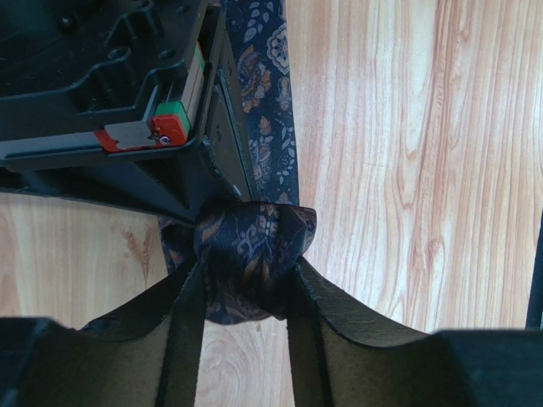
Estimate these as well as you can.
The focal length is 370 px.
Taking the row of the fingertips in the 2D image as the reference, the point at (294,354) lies below it.
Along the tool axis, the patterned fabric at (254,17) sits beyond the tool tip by 0.084 m.
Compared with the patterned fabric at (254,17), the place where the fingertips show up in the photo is lower.
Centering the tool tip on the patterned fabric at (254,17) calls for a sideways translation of 0.003 m right.
